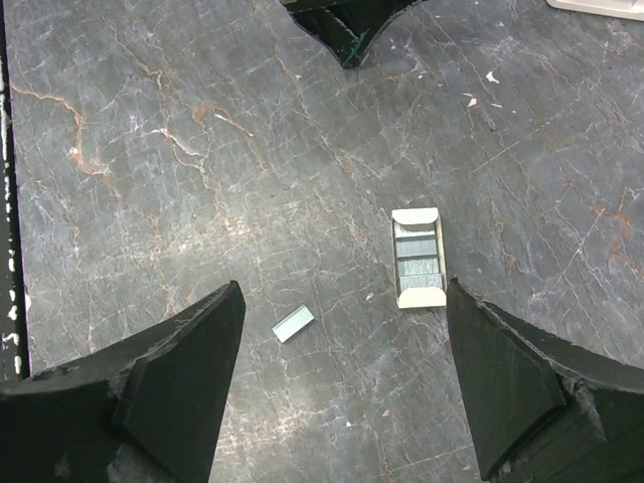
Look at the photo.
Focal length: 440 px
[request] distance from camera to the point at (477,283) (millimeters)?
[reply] Around 279 millimeters
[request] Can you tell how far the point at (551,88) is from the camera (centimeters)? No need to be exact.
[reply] Around 31 centimeters
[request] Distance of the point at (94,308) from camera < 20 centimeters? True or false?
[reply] False
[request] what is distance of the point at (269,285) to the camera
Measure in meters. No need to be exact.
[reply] Around 0.29 meters
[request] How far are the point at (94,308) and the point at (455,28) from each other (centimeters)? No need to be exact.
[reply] Around 32 centimeters
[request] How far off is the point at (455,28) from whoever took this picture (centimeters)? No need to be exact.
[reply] Around 32 centimeters
